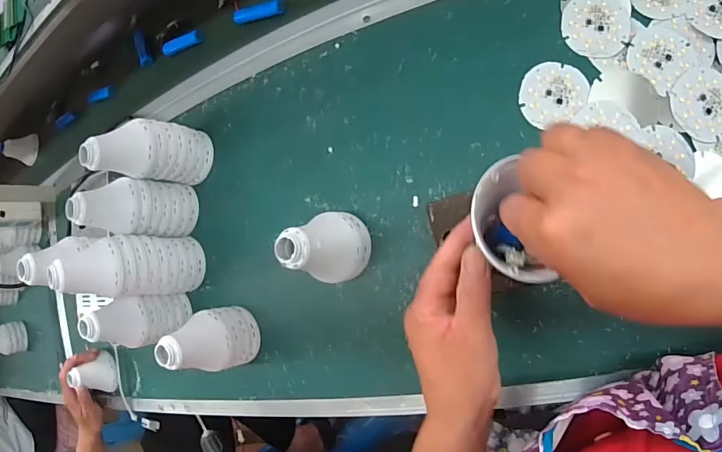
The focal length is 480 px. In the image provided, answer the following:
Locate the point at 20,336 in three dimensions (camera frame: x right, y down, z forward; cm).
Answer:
(-71.9, 20.4, 79.9)

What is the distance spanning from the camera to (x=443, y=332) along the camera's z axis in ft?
0.917

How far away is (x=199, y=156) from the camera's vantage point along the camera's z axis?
0.529 meters

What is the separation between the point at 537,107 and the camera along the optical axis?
0.375m

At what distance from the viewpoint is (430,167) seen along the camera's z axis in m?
0.419

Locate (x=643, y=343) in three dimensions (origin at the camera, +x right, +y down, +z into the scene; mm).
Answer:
(227, 90, 330)

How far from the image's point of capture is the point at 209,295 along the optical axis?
1.788 feet

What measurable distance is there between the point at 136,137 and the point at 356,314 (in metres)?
0.287

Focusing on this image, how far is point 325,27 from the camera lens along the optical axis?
478mm

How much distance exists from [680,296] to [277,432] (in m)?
0.987

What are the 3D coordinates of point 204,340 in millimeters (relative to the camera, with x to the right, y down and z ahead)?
(-159, 112, 457)

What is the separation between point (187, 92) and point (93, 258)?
9.71 inches

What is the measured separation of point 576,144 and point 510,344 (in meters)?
0.232

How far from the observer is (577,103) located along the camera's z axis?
0.358m

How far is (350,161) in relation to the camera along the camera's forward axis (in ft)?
1.498

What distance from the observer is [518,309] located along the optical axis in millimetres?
375
